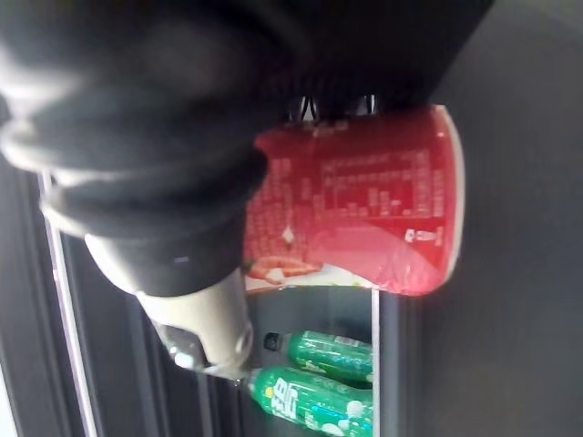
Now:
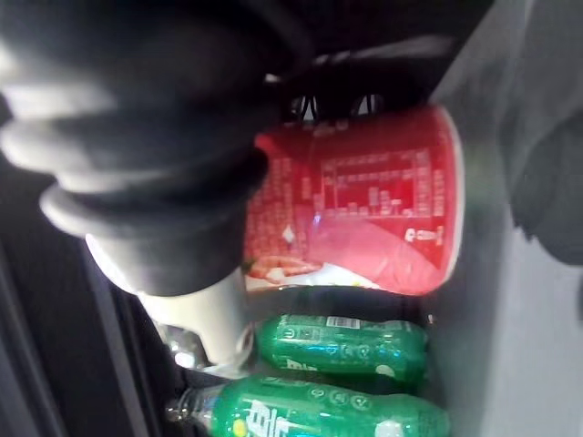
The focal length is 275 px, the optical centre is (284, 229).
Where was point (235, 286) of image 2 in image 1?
on the gripper
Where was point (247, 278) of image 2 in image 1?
on the gripper
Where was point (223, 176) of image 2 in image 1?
on the gripper
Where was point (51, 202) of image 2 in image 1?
on the gripper
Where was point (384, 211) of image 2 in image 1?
moved
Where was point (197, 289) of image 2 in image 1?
on the gripper
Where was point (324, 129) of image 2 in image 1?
on the gripper
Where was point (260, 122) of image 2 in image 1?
on the gripper
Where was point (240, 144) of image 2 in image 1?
on the gripper
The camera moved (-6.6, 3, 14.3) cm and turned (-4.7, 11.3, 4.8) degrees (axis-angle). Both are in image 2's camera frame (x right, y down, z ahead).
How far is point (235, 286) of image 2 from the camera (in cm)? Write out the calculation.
In image 1: it moves with the camera, so can't triangulate
Estimated depth ~ 8.4 cm
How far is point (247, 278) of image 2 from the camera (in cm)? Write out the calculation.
In image 1: it moves with the camera, so can't triangulate
Estimated depth ~ 9.8 cm
